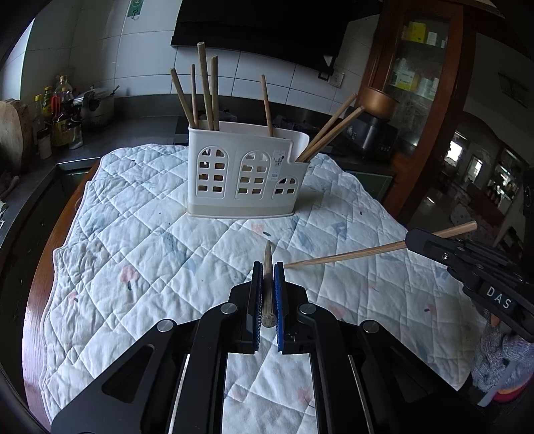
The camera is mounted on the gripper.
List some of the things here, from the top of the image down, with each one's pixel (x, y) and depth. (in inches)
1. yellow box: [405, 79], 34.3 in
2. copper pot: [375, 102], 33.3 in
3. black kitchen appliance: [370, 137], 35.5 in
4. white plastic utensil holder: [236, 170], 11.5 in
5. white quilted cloth: [132, 257], 9.1 in

